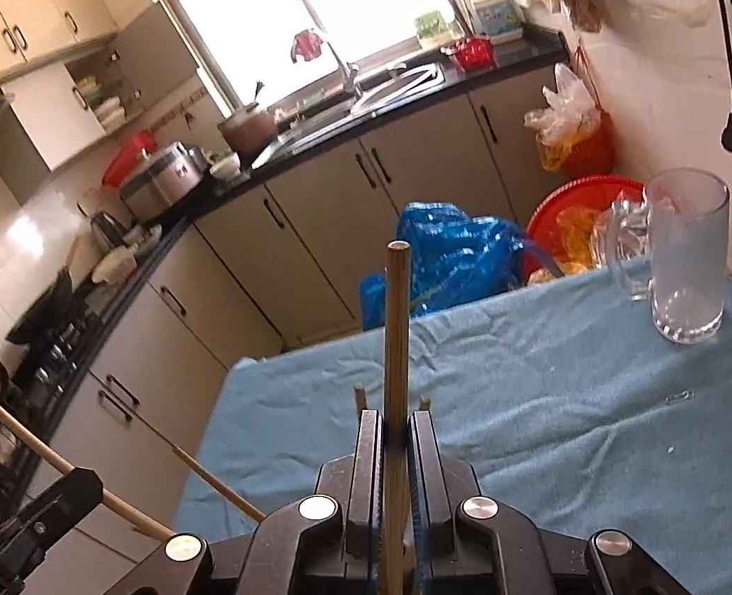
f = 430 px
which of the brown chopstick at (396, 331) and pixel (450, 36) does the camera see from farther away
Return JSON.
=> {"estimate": "pixel (450, 36)"}
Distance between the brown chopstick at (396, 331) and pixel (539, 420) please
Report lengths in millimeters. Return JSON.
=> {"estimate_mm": 311}
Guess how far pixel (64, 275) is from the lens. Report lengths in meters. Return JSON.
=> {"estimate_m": 1.058}
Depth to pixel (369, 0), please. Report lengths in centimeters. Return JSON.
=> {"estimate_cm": 149.4}
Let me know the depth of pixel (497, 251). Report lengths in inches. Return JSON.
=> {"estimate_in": 26.9}
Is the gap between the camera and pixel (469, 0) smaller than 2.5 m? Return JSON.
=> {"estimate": true}
